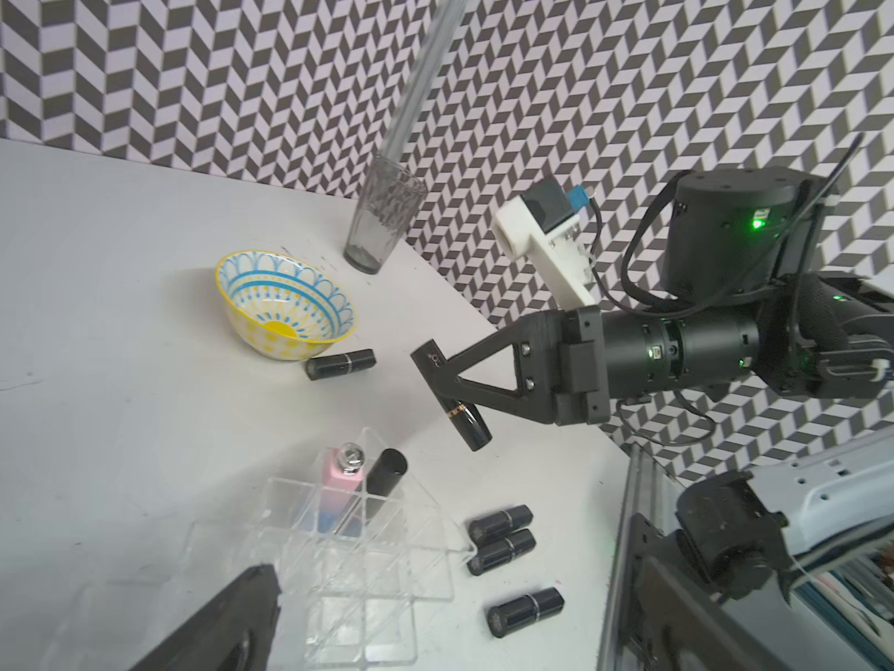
Q: In a horizontally flipped copy of this photo, is the glossy gold-banded tube at (474, 433) to the right or left of the pink-blue tube at (337, 494)?
A. left
B. right
A: A
Q: If the frame were rotated by two half-turns, where would the pink-blue tube at (337, 494) sit relative to the glossy gold-banded tube at (474, 433), left or right?
A. right
B. left
A: B
